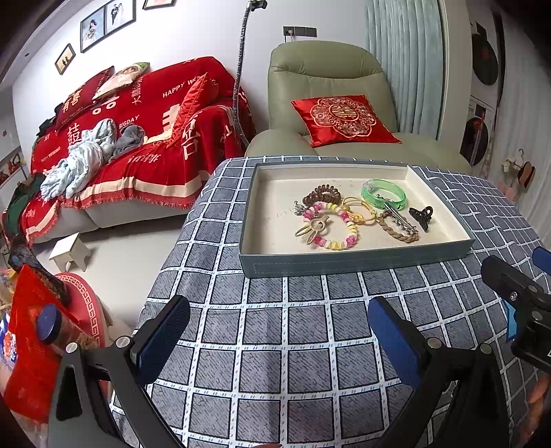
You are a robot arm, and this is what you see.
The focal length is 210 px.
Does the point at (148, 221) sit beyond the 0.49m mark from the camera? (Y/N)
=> Y
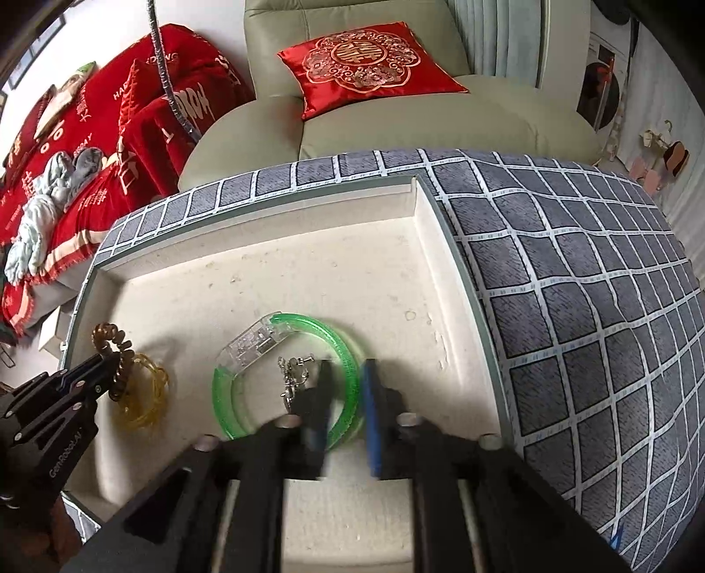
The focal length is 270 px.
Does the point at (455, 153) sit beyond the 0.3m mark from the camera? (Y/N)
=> N
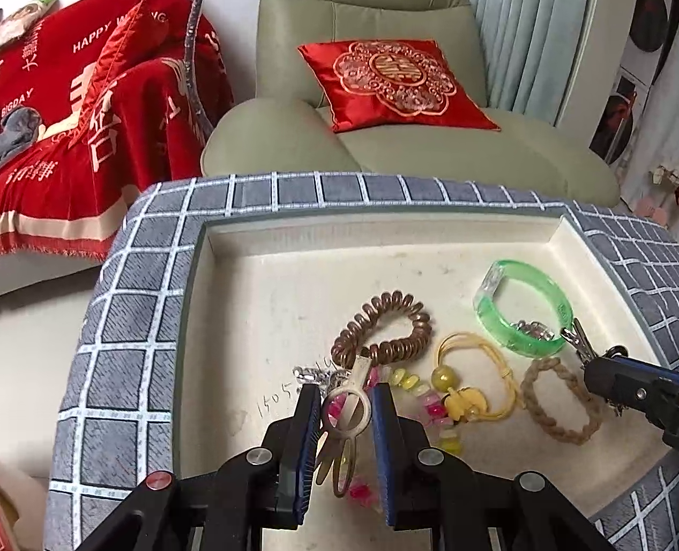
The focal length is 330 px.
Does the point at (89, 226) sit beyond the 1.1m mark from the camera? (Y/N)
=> N
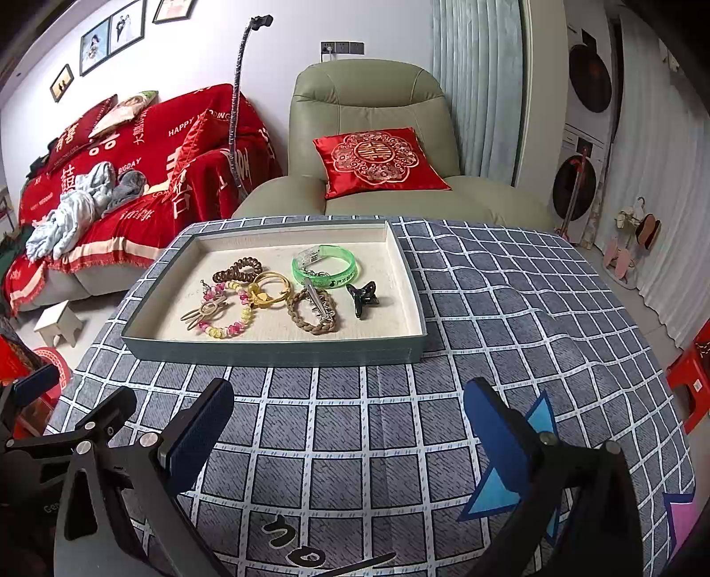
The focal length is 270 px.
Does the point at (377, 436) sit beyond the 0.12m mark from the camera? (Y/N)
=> Y
